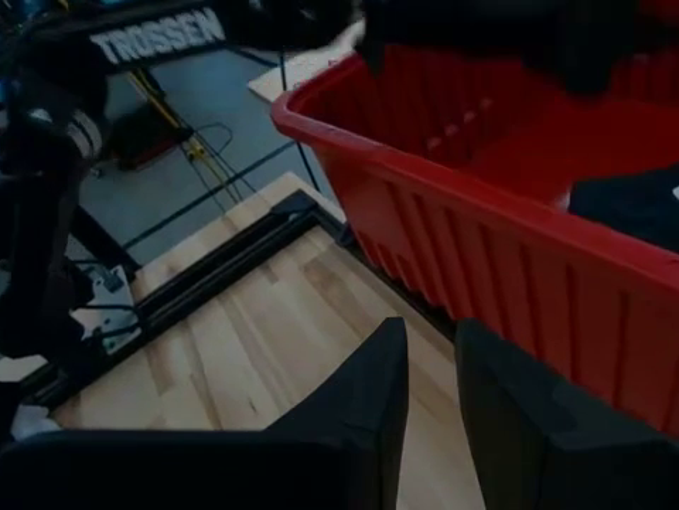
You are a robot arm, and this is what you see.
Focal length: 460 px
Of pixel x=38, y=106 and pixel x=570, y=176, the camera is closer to pixel x=38, y=106.
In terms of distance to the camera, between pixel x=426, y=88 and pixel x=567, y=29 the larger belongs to pixel x=426, y=88.
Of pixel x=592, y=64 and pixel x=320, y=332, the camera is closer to pixel x=592, y=64.
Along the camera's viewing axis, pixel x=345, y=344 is 0.516 m out.
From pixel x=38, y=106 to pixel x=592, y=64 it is 0.384 m.
